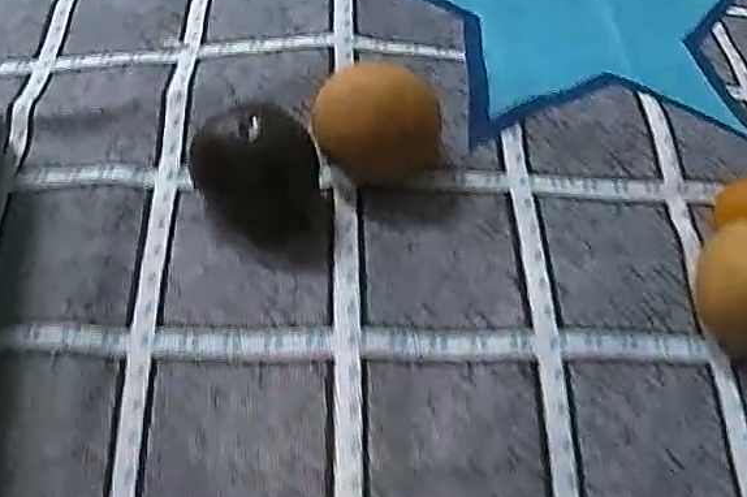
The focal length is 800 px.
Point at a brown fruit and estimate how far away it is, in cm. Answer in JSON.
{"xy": [378, 122], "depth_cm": 15.9}
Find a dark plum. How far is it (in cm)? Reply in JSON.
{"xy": [257, 161], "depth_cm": 15.3}
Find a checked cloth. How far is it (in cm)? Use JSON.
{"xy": [592, 435], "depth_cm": 14.5}
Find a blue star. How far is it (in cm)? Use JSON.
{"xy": [573, 25], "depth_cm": 20.6}
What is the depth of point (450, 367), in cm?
15.1
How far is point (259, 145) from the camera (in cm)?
15.2
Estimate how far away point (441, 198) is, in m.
0.172
